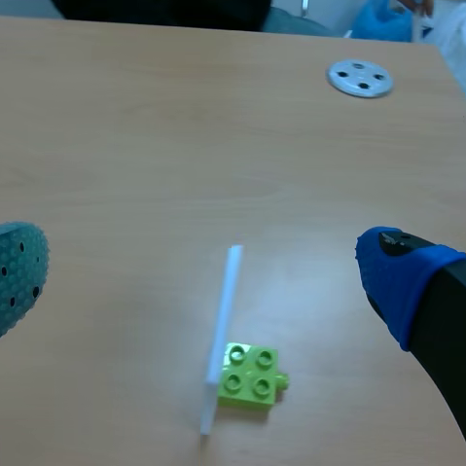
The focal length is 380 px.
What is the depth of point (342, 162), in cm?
37.0
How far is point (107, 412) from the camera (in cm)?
22.4
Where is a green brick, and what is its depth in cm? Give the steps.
Position in the image: (251, 376)
Edges: (222, 373), (287, 382)
Size in the image = sqrt((287 - 222)^2 + (382 - 373)^2) = 66 px
Actual size ≈ 4.1 cm
Depth = focal length * actual size / size in the image = 380 * 4.1 / 66 = 23.6 cm
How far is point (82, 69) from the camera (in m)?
0.439
